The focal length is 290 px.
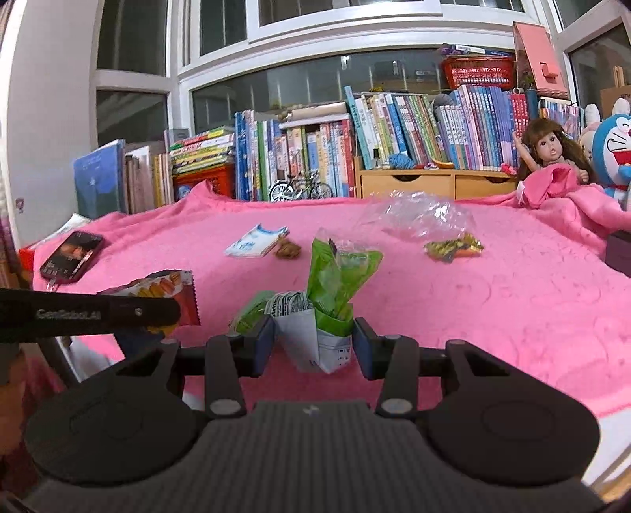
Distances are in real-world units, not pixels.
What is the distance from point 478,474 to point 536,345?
18.4 centimetres

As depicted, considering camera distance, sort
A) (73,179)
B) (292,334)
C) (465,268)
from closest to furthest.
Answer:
(292,334), (465,268), (73,179)

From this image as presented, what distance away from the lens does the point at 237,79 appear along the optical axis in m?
1.043

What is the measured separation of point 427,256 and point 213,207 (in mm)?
663

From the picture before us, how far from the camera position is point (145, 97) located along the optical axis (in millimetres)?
937

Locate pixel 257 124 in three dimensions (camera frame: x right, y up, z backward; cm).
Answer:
(-16.0, 38.0, -81.3)

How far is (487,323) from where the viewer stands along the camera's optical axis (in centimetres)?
19.4

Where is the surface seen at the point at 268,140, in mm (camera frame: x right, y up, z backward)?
(-126, 328, -826)

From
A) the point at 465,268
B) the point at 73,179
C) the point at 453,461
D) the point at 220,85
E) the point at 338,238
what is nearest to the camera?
the point at 453,461

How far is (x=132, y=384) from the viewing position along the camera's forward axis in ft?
0.187

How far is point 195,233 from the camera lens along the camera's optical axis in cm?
57.6

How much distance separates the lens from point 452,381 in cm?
6.7

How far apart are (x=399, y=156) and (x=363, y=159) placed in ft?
0.343

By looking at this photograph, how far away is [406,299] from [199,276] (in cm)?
24.5

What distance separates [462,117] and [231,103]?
37.03 inches

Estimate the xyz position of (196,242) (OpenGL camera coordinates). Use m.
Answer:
(-0.210, 0.015, -0.510)

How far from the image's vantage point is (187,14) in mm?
945

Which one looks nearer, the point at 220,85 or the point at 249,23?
the point at 249,23

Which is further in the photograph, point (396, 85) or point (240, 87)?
point (240, 87)

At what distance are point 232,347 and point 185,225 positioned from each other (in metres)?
0.666

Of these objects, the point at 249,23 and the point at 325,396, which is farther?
the point at 249,23

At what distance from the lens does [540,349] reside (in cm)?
15.1

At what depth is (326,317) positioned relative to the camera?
13.3cm
